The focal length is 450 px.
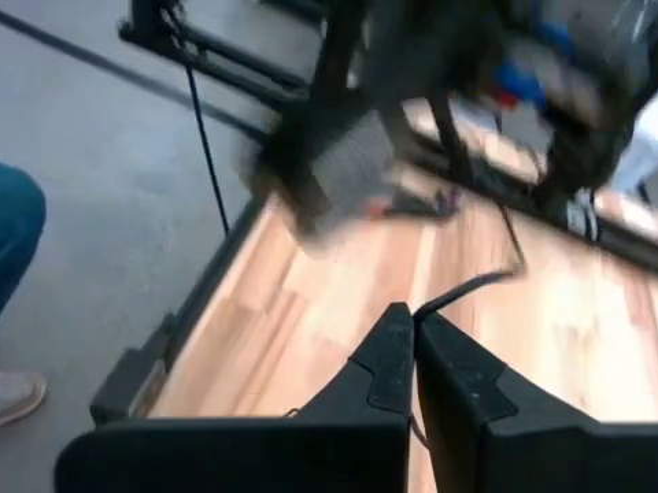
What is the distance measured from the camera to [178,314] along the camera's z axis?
0.40 metres

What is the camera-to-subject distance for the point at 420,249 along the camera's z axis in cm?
52.8

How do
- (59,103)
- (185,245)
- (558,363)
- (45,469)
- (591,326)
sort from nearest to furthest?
(558,363), (591,326), (45,469), (185,245), (59,103)

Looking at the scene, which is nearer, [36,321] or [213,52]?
[213,52]

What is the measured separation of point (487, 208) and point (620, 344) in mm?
244

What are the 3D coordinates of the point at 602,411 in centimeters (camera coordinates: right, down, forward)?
(29.8, 18.0, 45.2)

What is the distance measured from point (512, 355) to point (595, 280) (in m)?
0.22

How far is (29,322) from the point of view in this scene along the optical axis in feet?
3.61

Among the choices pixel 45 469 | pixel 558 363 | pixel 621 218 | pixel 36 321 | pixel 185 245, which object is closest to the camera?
pixel 558 363

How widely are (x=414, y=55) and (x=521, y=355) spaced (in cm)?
39.3

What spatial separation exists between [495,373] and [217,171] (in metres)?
1.56

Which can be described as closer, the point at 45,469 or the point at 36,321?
the point at 45,469

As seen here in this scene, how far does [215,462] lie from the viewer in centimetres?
3.6

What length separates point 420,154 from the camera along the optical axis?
624mm

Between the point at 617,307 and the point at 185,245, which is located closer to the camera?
the point at 617,307

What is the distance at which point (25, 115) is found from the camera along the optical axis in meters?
1.49

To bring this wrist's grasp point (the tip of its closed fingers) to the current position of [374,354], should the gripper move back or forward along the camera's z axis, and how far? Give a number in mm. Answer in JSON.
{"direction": "back", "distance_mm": 31}

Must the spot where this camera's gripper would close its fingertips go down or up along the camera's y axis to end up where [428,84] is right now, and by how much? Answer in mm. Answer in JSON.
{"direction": "up", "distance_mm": 91}

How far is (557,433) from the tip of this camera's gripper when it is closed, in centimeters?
6.7

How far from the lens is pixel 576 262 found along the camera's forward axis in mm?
596

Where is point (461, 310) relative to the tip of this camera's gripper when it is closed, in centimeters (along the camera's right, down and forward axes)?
(12.9, 5.3, 38.1)

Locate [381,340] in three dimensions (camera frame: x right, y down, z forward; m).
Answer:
(0.010, 0.018, 0.083)

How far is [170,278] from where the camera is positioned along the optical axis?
1.26m

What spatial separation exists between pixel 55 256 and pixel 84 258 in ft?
0.21

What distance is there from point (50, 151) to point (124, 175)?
22.2 centimetres

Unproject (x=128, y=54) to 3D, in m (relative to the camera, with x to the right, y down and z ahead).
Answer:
(-0.778, -0.754, 1.812)

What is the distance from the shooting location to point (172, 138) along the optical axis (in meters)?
1.60
